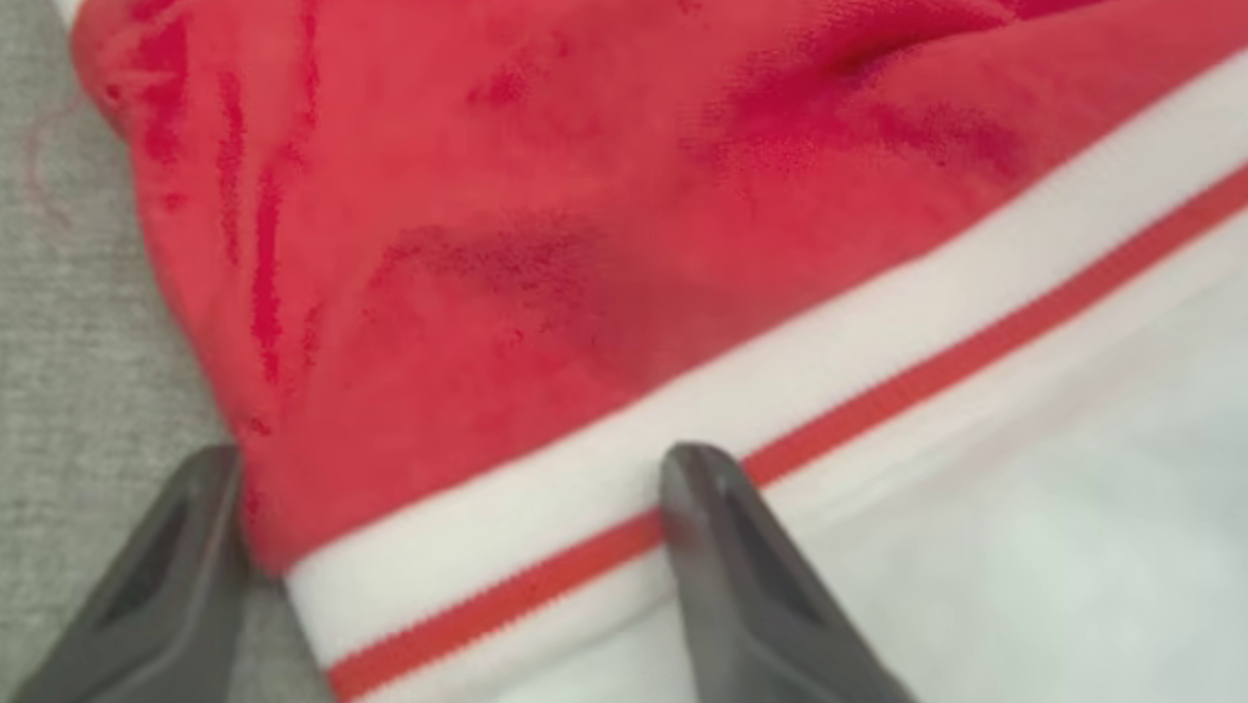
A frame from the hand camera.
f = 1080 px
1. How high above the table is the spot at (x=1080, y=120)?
0.018 metres.
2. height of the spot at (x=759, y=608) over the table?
0.015 metres.
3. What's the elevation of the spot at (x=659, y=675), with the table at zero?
0.000 metres.
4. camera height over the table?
0.095 metres.
